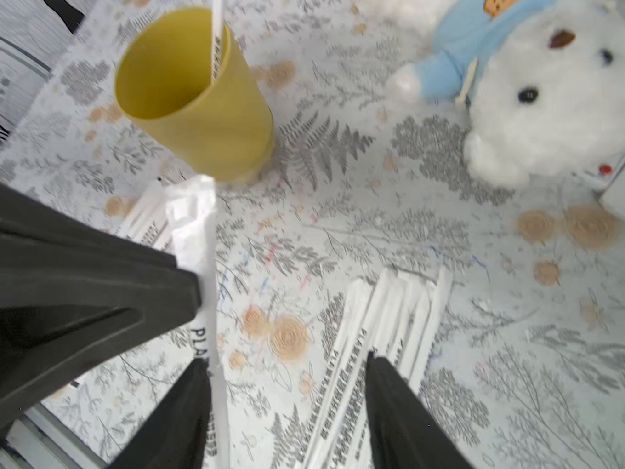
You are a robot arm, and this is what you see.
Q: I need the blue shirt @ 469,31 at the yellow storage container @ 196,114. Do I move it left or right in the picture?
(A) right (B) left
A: (B)
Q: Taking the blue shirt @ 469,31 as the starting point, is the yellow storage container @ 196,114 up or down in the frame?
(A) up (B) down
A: (B)
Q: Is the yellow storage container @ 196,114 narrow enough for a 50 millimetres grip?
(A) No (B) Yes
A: (A)
